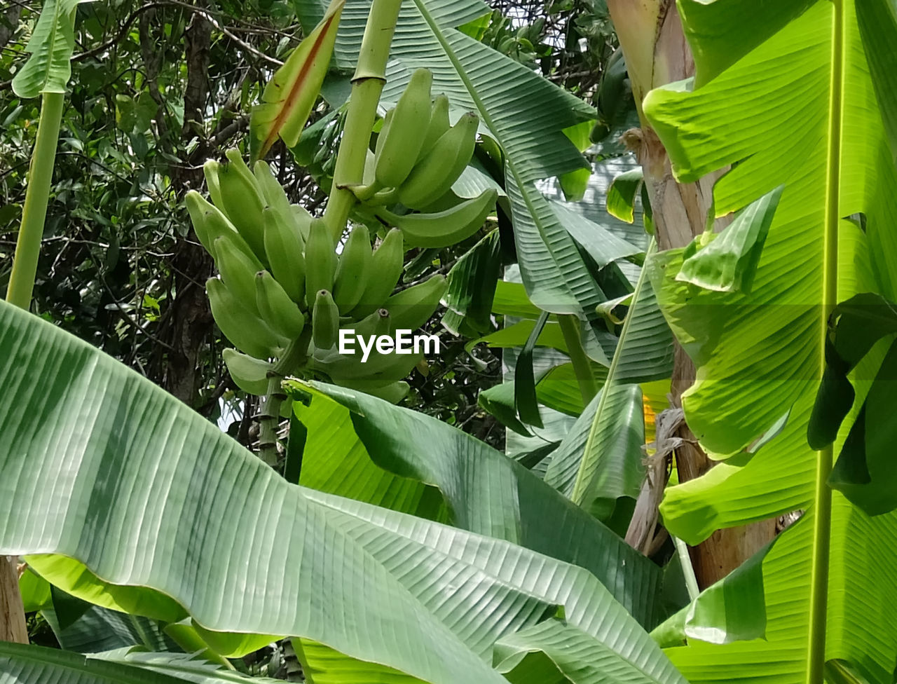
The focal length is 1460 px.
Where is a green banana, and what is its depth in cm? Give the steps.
Pixel: (443, 223)
Edge pixels: (402, 232), (492, 210)
Size in the image = sqrt((492 - 402)**2 + (232 - 210)**2) = 93 px
Physical size ~ 15.4 cm
Depth = focal length * physical size / size in the image = 1460 * 15.4 / 93 = 241.8 cm
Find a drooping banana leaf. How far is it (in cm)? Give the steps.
Pixel: (494, 493)
Edge pixels: (300, 385), (656, 590)
Size in the image = sqrt((656 - 300)**2 + (590 - 385)**2) = 411 px
Physical size ~ 56.6 cm
Depth = focal length * physical size / size in the image = 1460 * 56.6 / 411 = 201.1 cm
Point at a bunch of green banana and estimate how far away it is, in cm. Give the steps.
Pixel: (319, 269)
Edge pixels: (227, 350), (474, 127)
Size in the image = sqrt((474 - 227)**2 + (350 - 127)**2) = 333 px
Physical size ~ 52.5 cm
Depth = focal length * physical size / size in the image = 1460 * 52.5 / 333 = 230.2 cm
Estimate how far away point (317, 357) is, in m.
2.263
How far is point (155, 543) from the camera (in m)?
1.548
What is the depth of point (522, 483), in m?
2.042
